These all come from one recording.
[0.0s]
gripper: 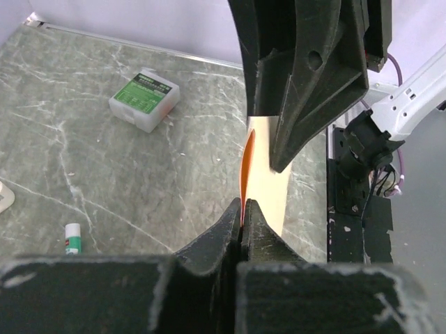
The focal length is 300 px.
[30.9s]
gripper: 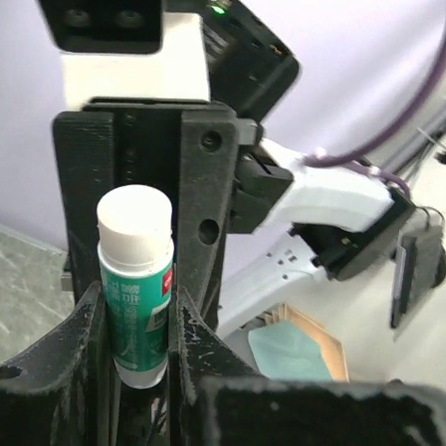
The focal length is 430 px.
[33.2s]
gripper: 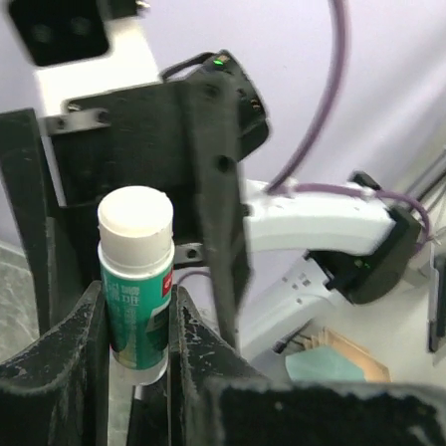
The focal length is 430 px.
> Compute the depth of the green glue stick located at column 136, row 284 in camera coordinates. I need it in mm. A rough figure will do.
~104 millimeters
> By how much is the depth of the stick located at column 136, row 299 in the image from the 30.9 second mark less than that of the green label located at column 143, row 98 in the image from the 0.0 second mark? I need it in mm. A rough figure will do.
451 millimeters
